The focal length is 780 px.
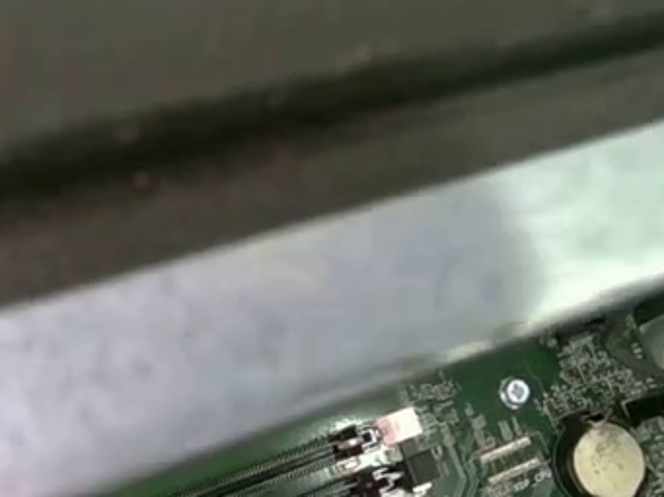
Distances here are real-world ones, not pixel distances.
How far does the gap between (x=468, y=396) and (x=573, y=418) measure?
2.8 cm

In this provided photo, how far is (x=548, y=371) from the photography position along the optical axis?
20.4 centimetres

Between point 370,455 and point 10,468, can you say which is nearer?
point 10,468

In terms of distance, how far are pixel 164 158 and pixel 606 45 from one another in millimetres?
20

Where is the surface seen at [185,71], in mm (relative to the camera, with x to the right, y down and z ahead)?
(-5, -6, 28)

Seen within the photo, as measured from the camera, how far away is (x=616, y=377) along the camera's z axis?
210mm

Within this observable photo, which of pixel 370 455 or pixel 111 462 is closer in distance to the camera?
pixel 111 462

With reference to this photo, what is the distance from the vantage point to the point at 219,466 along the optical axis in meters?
0.167

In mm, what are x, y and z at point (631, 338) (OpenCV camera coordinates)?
(80, 25, 216)

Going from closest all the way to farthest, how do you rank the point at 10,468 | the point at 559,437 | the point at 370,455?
1. the point at 10,468
2. the point at 370,455
3. the point at 559,437

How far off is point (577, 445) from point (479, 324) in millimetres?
177

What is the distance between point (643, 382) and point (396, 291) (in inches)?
7.95

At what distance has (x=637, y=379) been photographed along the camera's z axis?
0.212 m

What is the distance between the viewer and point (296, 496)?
0.555 ft

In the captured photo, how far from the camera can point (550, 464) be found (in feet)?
0.641

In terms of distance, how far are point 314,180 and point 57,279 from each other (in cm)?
1.0

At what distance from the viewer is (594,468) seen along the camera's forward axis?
0.192 m

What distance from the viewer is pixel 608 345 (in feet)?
0.696

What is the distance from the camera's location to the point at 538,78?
0.034m

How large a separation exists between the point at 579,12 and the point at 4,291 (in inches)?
1.01

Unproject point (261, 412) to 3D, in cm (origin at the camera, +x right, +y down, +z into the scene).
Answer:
(-0.2, 0.6, 2.6)

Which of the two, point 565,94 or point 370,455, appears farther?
point 370,455

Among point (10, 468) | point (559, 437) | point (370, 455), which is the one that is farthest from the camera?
point (559, 437)
